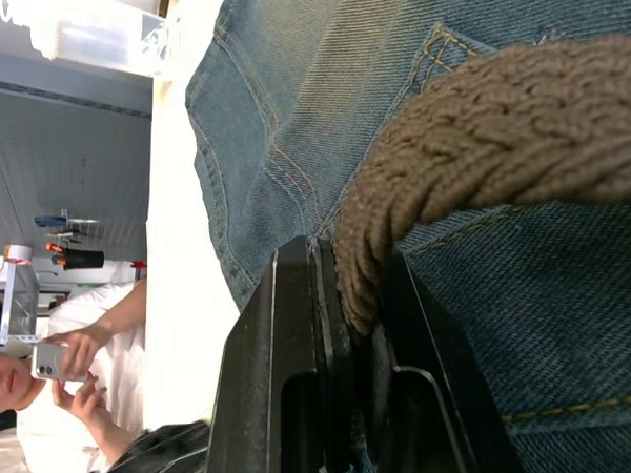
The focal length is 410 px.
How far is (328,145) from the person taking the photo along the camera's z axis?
14.6 centimetres

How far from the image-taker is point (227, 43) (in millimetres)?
276

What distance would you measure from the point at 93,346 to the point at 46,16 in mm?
663

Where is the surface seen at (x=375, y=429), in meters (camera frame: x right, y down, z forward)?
(0.009, 0.030, 0.063)

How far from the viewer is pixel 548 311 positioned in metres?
0.082

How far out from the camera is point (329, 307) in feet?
0.214

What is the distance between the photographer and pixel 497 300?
8.8 centimetres

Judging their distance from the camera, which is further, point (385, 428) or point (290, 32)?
point (290, 32)

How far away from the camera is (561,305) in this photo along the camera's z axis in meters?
0.080

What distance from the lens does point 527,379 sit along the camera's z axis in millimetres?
83

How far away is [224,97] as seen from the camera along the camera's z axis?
0.269 meters

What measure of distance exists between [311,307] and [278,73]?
0.174 meters

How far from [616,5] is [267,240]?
0.128 m

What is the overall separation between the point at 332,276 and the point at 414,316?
16mm

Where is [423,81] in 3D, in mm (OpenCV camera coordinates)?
(32, -46, 120)

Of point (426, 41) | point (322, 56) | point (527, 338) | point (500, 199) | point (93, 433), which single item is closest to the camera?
point (500, 199)

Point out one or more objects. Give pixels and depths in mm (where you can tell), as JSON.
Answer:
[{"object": "person", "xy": [75, 352], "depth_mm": 827}, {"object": "braid", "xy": [481, 165]}]

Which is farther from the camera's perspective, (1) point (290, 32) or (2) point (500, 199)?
(1) point (290, 32)
